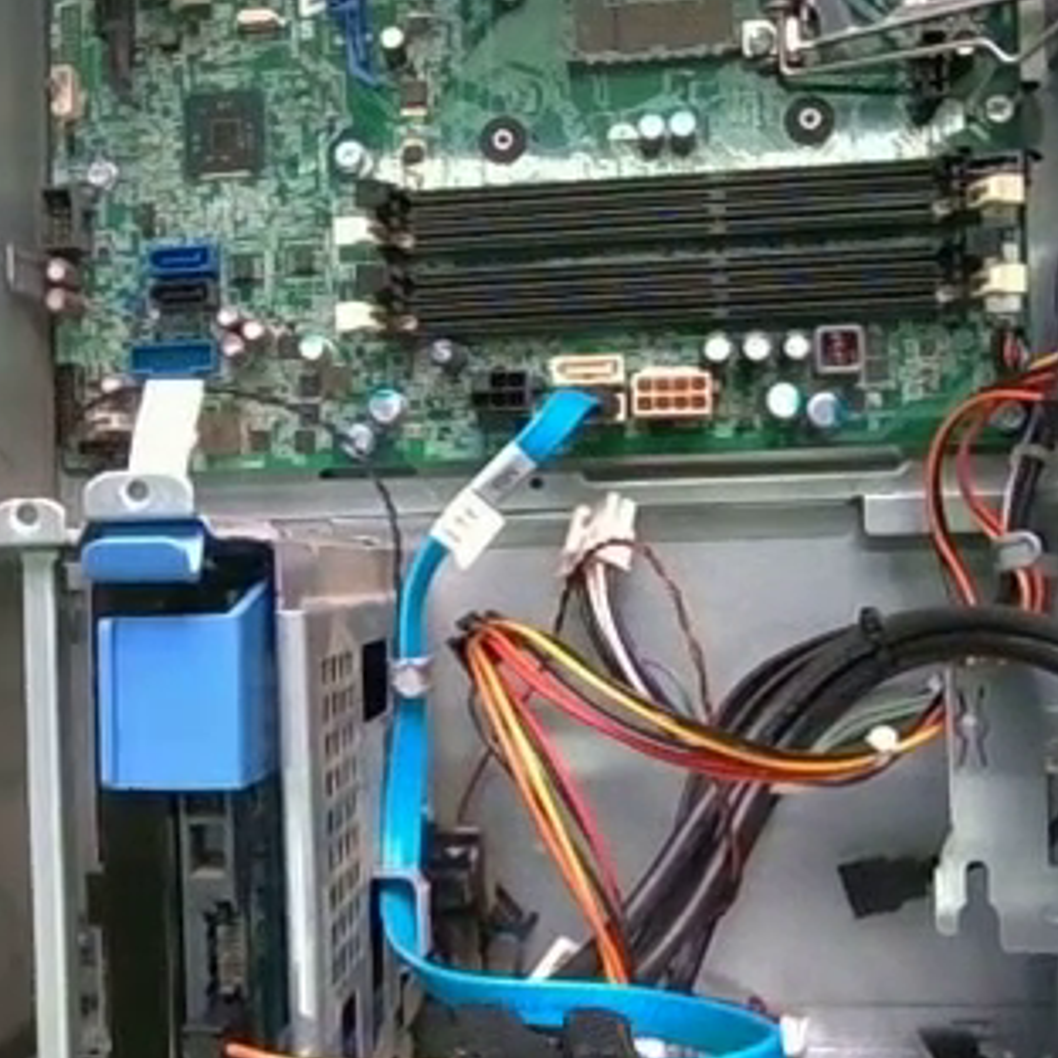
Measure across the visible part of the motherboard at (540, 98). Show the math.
Physical size: about 24.5 cm
Edges: (52, 98), (1025, 98)
Apparent size = 1025 - 52 = 973 px
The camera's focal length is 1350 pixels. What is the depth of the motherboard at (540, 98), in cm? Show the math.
Depth = focal length * physical size / apparent size = 1350 * 24.5 / 973 = 34.0 cm
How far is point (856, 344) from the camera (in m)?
0.322
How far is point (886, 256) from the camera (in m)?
0.320
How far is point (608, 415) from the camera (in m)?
0.327
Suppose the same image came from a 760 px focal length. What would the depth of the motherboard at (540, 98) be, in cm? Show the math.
Depth = focal length * physical size / apparent size = 760 * 24.5 / 973 = 19.1 cm
